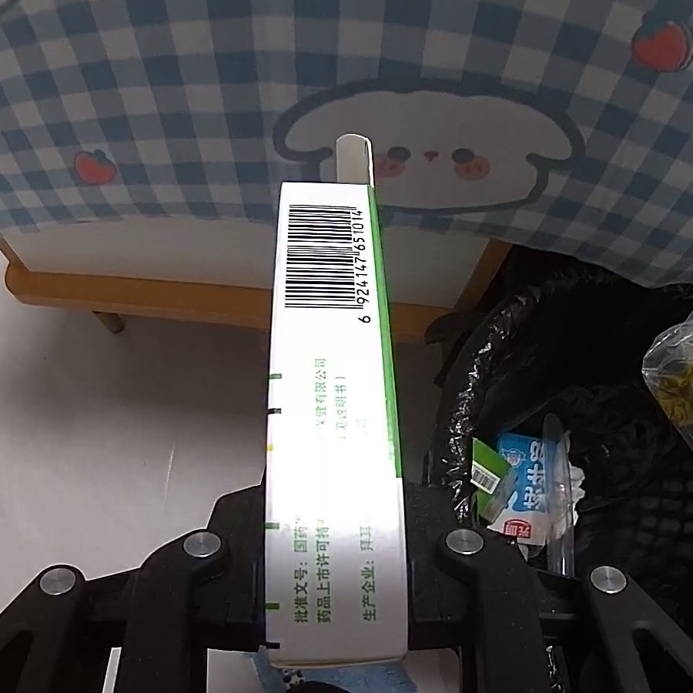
How much jaw opening does the medicine box require?
A: 1 cm B: 2 cm C: 4 cm
Answer: B
Tell me which of the blue-and-white checked tablecloth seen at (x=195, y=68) and the medicine box is more distant from the lens.
A: the medicine box B: the blue-and-white checked tablecloth
Answer: B
